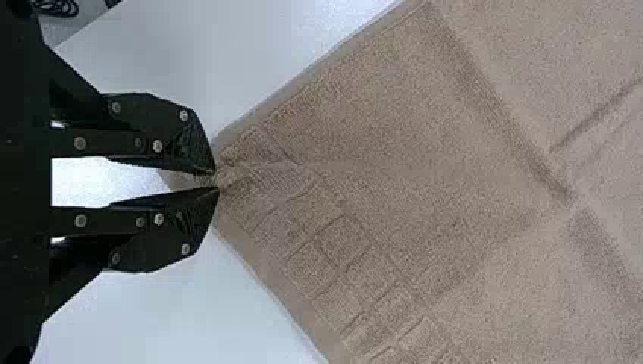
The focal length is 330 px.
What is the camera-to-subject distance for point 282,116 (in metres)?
0.21

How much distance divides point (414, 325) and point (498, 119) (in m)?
0.16

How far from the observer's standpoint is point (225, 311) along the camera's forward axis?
0.20 m

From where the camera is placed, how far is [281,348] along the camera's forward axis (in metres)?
0.20

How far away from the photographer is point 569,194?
245 millimetres

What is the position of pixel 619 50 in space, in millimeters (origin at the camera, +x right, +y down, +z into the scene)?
(231, -103, 258)

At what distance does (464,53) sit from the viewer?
0.768 feet

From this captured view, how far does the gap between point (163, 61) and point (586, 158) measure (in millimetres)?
307

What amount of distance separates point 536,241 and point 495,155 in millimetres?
71

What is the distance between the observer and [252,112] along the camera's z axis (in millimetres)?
206

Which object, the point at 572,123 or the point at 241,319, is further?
the point at 572,123

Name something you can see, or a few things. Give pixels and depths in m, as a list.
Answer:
- towel [395,175]: 0.221 m

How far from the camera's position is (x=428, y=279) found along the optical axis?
0.22 m

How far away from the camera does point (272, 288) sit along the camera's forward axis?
0.20 meters

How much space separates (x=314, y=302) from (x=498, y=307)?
132 mm

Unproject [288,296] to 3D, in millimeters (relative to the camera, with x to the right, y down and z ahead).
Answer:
(-24, 73, 206)

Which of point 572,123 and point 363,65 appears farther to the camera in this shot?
point 572,123
